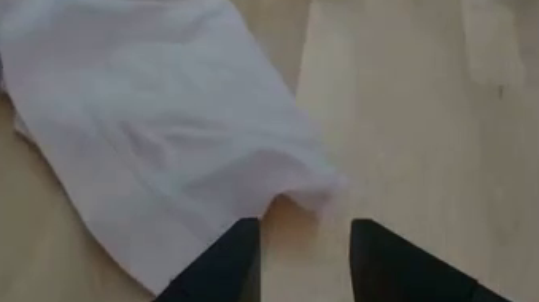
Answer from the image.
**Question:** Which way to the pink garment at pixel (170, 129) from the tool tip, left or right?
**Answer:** left

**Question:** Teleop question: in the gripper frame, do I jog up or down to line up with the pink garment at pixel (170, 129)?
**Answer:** down

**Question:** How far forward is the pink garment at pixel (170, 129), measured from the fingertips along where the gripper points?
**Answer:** ~204mm

